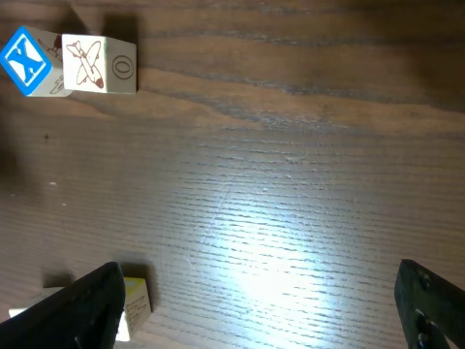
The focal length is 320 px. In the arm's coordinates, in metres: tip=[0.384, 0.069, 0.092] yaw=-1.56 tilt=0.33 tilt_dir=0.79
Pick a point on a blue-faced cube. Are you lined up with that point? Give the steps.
Blue-faced cube: pixel (29, 56)
Where the gripper would land: (293, 198)
Gap right in the image ≈ -0.151 m
Gap up in the image ≈ 0.084 m
Image right, in the arm's axes = (cos(yaw), sin(yaw)) = (cos(-1.56), sin(-1.56)) = (0.011, -1.000)
Image up, in the arm's axes = (-sin(yaw), cos(yaw)) = (1.000, 0.011)
Move = gap right * image right + gap up * image up = -0.151 * (0.011, -1.000) + 0.084 * (1.000, 0.011) = (0.082, 0.152) m
New position = tip + move = (0.384, 0.069) + (0.082, 0.152) = (0.466, 0.221) m
Length of the move = sqrt(0.082^2 + 0.152^2) = 0.173 m
Lined up (within 0.02 m)? 0.173 >= 0.02, so no
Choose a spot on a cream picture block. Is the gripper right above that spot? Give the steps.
Cream picture block: pixel (98, 56)
Where the gripper would land: (293, 198)
Gap right in the image ≈ -0.104 m
Gap up in the image ≈ 0.082 m
Image right, in the arm's axes = (cos(yaw), sin(yaw)) = (cos(-1.56), sin(-1.56)) = (0.011, -1.000)
Image up, in the arm's axes = (-sin(yaw), cos(yaw)) = (1.000, 0.011)
Move = gap right * image right + gap up * image up = -0.104 * (0.011, -1.000) + 0.082 * (1.000, 0.011) = (0.081, 0.105) m
New position = tip + move = (0.384, 0.069) + (0.081, 0.105) = (0.465, 0.174) m
Length of the move = sqrt(0.081^2 + 0.105^2) = 0.133 m
Lined up (within 0.02 m)? 0.133 >= 0.02, so no
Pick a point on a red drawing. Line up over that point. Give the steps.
Red drawing: pixel (87, 72)
Where the gripper would land: (293, 198)
Gap right in the image ≈ -0.112 m
Gap up in the image ≈ 0.074 m
Image right, in the arm's axes = (cos(yaw), sin(yaw)) = (cos(-1.56), sin(-1.56)) = (0.011, -1.000)
Image up, in the arm's axes = (-sin(yaw), cos(yaw)) = (1.000, 0.011)
Move = gap right * image right + gap up * image up = -0.112 * (0.011, -1.000) + 0.074 * (1.000, 0.011) = (0.073, 0.113) m
New position = tip + move = (0.384, 0.069) + (0.073, 0.113) = (0.457, 0.182) m
Length of the move = sqrt(0.073^2 + 0.113^2) = 0.135 m
Lined up already (within 0.02 m)? 0.135 >= 0.02, so no
